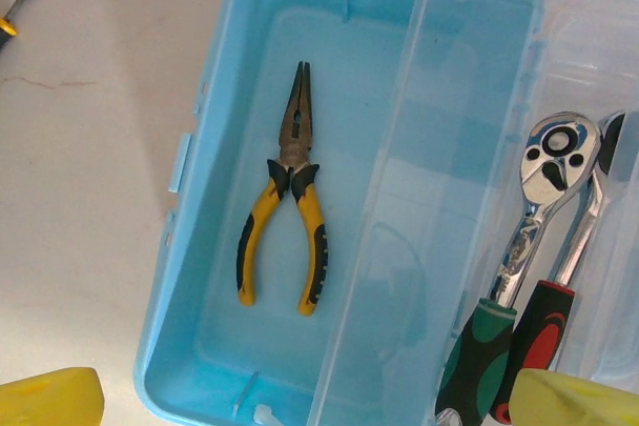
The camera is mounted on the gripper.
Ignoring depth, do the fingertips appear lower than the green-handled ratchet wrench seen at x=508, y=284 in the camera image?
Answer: yes
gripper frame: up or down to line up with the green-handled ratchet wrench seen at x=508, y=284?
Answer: down
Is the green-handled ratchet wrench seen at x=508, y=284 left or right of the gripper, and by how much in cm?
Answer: right: 8.9 cm
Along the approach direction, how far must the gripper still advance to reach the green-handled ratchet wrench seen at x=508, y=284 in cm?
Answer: 8.6 cm
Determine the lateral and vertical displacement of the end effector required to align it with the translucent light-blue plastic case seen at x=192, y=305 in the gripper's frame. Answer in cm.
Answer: left: 7.2 cm and down: 8.3 cm
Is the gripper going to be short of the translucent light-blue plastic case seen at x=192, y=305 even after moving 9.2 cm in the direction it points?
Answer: yes
